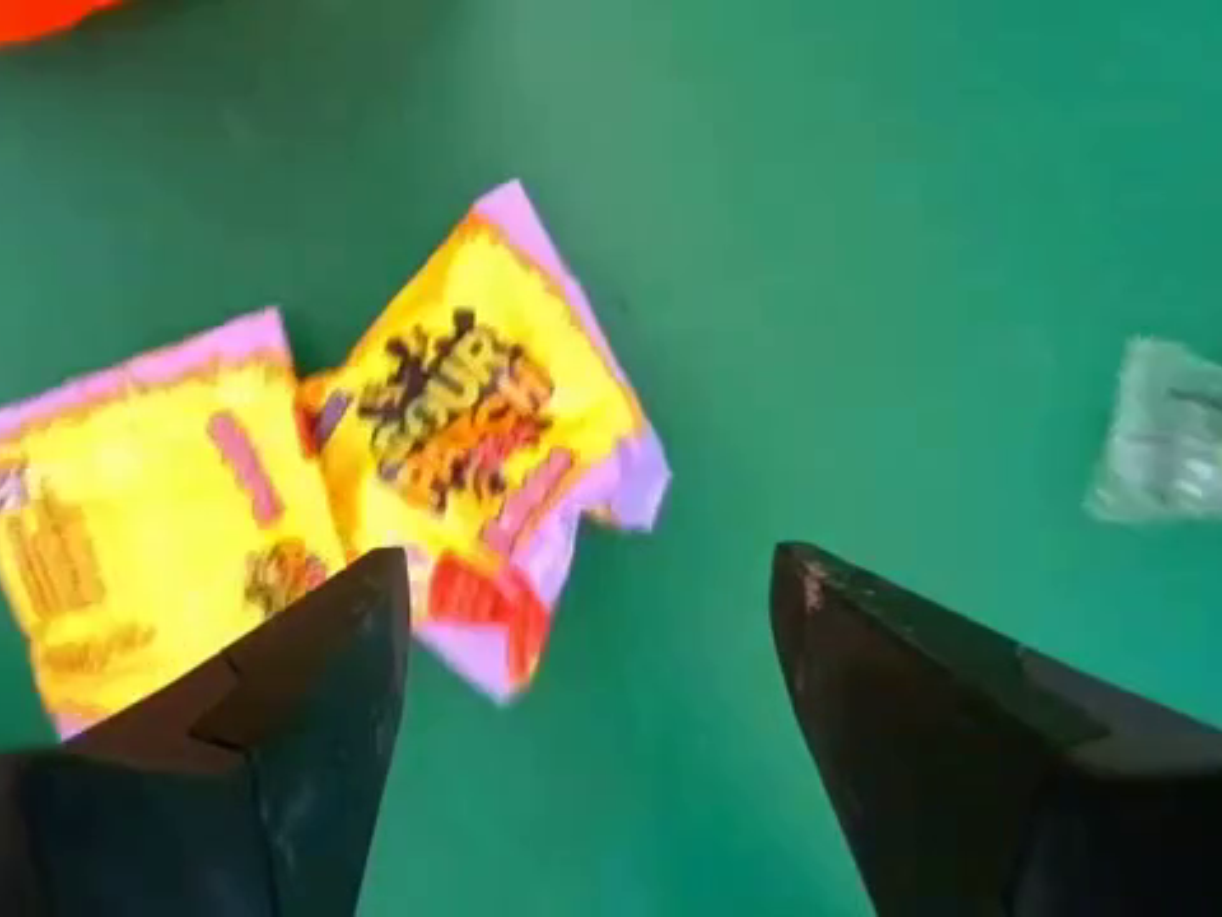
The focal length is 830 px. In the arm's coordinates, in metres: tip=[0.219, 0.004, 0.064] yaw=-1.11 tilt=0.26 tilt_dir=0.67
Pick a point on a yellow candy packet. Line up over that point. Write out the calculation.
Yellow candy packet: at (143, 482)
Spot straight below the gripper: (573, 523)
Offset right in the image ≈ -0.089 m
Offset up in the image ≈ 0.006 m
Image right, in the arm's axes = (cos(yaw), sin(yaw)) = (cos(-1.11), sin(-1.11)) = (0.445, -0.896)
Image up, in the arm's axes = (-sin(yaw), cos(yaw)) = (0.896, 0.445)
Move = offset right × image right + offset up × image up = -0.089 × (0.445, -0.896) + 0.006 × (0.896, 0.445) = (-0.034, 0.082) m
Target = tip + move = (0.219, 0.004) + (-0.034, 0.082) = (0.185, 0.086) m
Distance to move = √((-0.034)² + 0.082²) = 0.089 m
Lined up before the move (within 0.02 m)? 0.089 ≥ 0.02, so no
